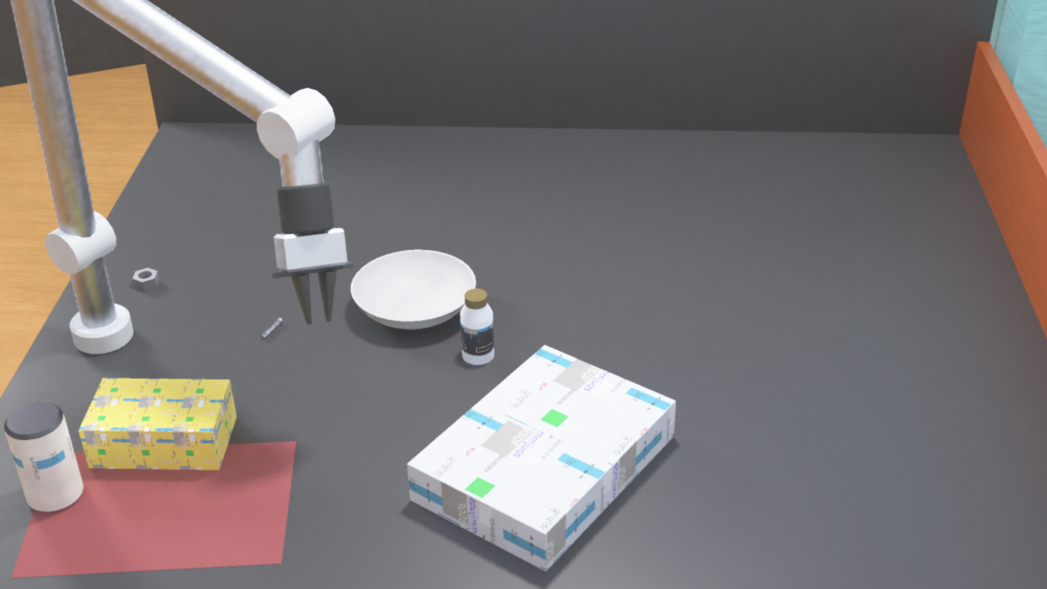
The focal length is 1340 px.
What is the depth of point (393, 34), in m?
2.275
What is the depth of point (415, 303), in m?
1.927
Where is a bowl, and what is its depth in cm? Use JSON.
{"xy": [412, 288], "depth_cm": 195.6}
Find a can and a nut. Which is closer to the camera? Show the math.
Can: at (43, 456), depth: about 154.2 cm
Nut: at (146, 279), depth: about 196.3 cm
Depths: 154.2 < 196.3
Closer: can
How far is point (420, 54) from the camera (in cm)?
229.3
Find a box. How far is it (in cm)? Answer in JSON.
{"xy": [541, 455], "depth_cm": 157.6}
